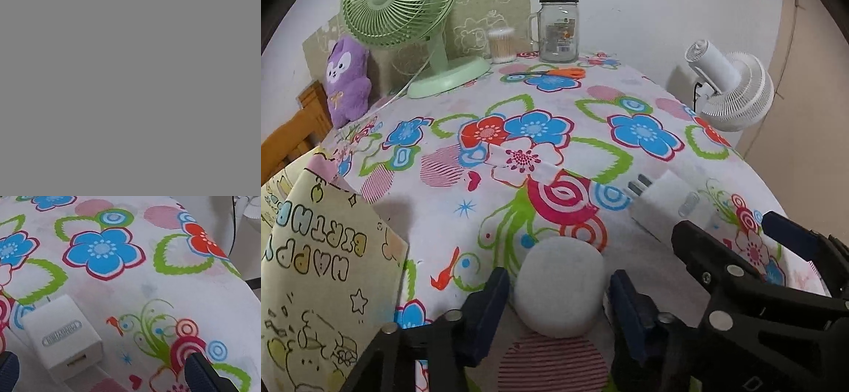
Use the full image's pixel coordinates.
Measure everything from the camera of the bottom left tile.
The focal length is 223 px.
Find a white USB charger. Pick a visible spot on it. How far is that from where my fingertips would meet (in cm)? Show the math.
Where the fingertips would meet: pixel (102, 354), depth ~ 12.9 cm
White USB charger: pixel (64, 340), depth ~ 12.8 cm
Ahead = object depth - fingertip depth = 12.8 - 12.9 = -0.1 cm
Right of the fingertips ~ -2.3 cm
Down from the fingertips ~ -0.8 cm
Straight-line distance = sqrt(ahead**2 + right**2 + down**2) = sqrt((-0.1)**2 + (-2.3)**2 + (-0.8)**2) = 2.4 cm
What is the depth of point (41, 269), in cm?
21.2
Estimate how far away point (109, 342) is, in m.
0.152
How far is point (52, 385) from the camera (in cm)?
13.4
